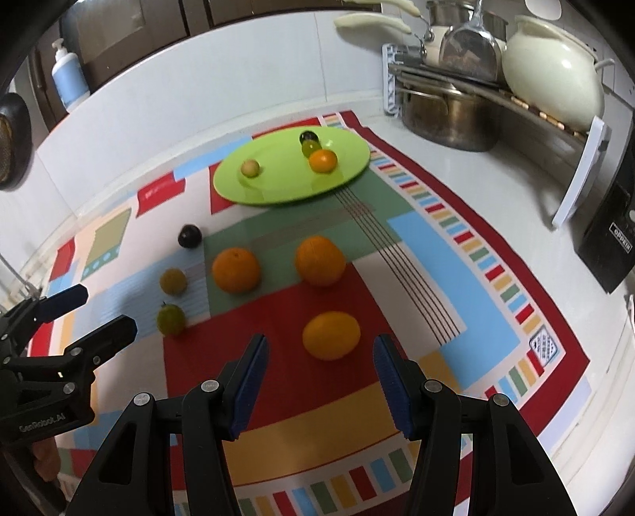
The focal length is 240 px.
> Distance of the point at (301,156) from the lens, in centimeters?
about 33.3cm
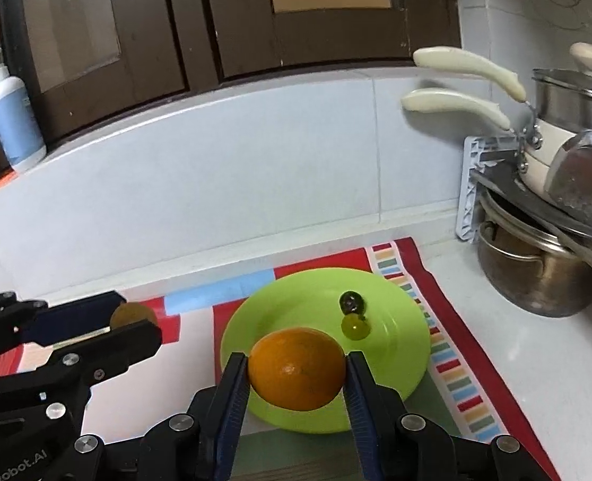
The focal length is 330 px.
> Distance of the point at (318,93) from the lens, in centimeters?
about 35.2cm
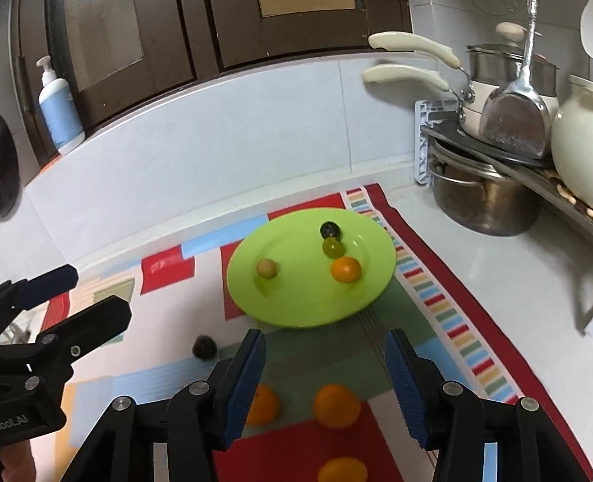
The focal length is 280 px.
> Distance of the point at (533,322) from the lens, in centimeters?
about 22.1cm
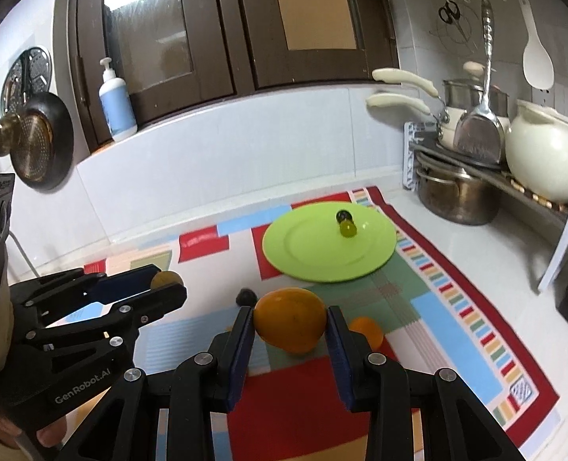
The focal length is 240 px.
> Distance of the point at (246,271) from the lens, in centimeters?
about 38.2cm
